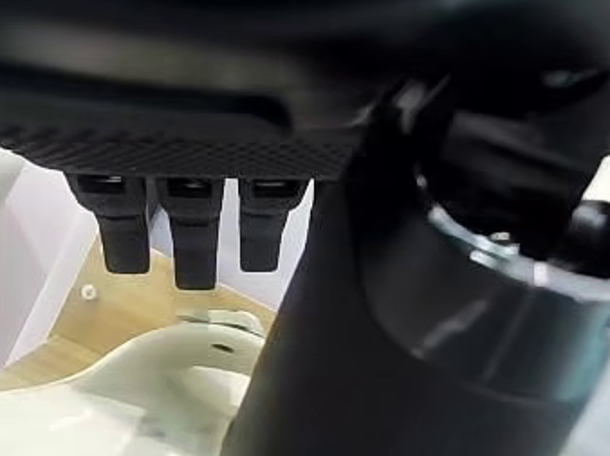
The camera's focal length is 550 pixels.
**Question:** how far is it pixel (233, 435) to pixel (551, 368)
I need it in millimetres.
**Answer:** 41

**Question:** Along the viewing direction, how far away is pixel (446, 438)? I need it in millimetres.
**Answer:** 54

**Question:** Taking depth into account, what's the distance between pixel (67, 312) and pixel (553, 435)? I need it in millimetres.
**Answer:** 345

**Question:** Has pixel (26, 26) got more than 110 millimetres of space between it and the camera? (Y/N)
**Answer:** N.

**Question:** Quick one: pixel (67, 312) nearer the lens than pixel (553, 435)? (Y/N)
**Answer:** N.

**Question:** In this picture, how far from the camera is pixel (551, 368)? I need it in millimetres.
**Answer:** 52

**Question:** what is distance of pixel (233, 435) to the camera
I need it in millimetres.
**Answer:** 73

